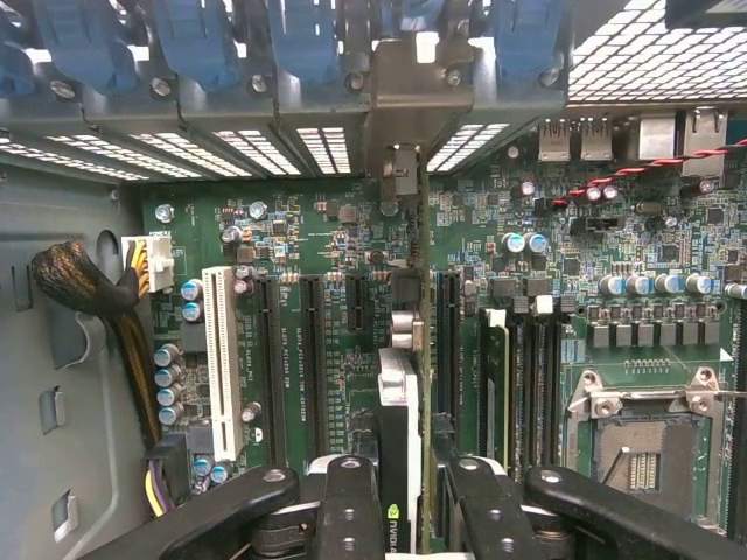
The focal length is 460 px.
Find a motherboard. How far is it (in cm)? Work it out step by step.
Position in the image: (585, 333)
Endpoints: (153, 318), (737, 345)
Size in pixels = √((737 − 153)² + (345 − 318)²) = 585 px
Real size ≈ 27.4 cm
Depth = focal length × real size ÷ size in pixels = 460 × 27.4 ÷ 585 = 21.5 cm
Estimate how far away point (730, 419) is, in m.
0.220
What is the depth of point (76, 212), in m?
0.169
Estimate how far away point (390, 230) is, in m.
0.208
